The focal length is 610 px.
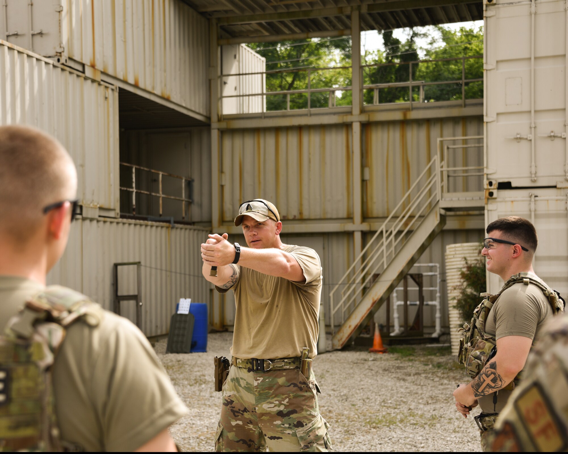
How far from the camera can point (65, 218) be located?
4.47ft

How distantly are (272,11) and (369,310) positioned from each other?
7.53 m

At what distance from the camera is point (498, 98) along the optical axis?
27.2 feet

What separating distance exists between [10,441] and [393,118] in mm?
13433

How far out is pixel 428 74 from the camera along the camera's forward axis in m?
29.9

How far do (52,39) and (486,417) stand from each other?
9.38 m

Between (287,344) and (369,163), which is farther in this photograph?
(369,163)

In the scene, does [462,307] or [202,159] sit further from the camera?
[202,159]

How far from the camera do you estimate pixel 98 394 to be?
1238 mm

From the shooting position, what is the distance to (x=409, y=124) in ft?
46.2

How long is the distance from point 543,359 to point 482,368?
220cm

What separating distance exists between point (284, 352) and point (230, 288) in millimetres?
578

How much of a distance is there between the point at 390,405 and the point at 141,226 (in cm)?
703

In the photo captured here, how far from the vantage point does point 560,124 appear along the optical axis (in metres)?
8.02

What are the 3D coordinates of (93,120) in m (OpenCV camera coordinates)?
(-3.40, -1.90, 10.87)

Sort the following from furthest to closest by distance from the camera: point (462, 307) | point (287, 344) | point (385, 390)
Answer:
point (462, 307)
point (385, 390)
point (287, 344)

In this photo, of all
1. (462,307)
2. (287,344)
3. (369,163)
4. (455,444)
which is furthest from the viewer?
(369,163)

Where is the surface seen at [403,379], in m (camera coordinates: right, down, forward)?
(1.74, 2.21, 8.80)

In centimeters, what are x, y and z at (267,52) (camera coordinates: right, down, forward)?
(-89, -948, 3312)

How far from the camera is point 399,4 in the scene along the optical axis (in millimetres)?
14047

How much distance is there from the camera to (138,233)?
12344mm

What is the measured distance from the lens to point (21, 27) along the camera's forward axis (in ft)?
33.3

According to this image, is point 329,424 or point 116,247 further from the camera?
point 116,247
